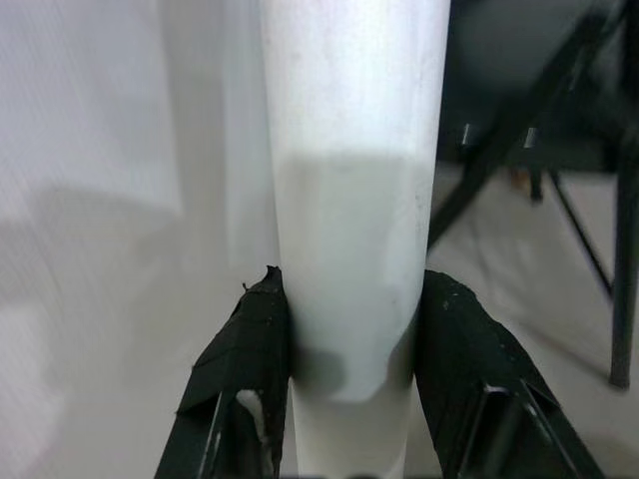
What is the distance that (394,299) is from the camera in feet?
0.255

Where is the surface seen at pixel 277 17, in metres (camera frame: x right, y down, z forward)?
(-0.007, -0.036, 0.065)

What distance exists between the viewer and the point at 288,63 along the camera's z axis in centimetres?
6.8

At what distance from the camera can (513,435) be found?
61 mm

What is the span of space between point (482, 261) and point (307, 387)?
870 millimetres

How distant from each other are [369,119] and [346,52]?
0.011 m

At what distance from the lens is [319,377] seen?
0.086m

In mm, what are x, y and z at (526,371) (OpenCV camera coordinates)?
(32, 21, 64)

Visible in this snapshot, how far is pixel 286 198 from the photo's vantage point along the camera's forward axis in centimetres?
7.5

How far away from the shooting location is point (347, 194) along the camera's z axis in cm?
7.0

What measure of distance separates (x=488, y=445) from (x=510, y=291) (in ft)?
2.906

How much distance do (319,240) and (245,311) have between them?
0.80 inches

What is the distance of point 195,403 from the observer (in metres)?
0.063

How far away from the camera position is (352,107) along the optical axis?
0.066 m

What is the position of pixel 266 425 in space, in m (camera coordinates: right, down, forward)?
(-0.010, 0.031, 0.069)

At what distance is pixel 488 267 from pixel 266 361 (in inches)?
35.12

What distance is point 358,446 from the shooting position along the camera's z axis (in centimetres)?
9.2

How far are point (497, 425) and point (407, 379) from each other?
0.029m
